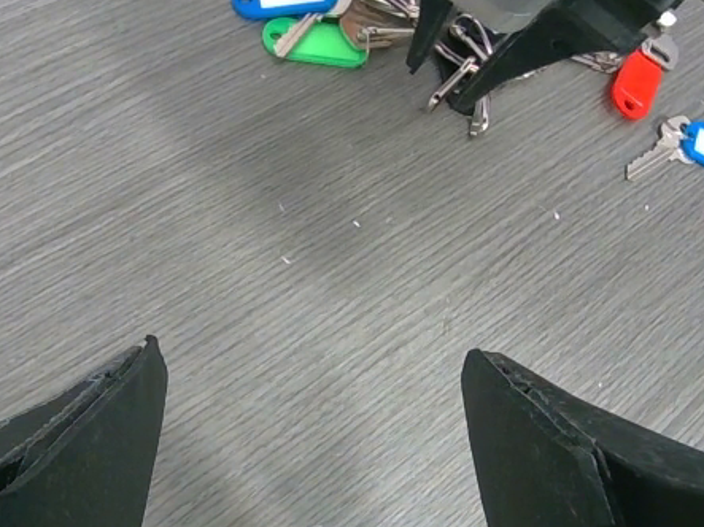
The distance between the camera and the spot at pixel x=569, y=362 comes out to 266 millimetres.
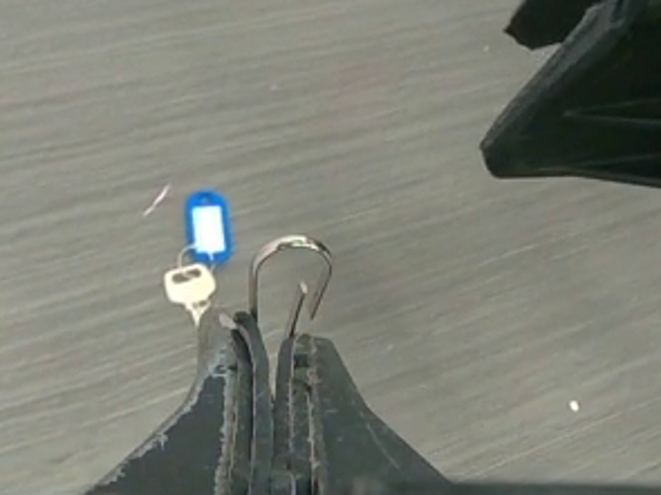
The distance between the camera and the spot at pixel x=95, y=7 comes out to 544 millimetres.
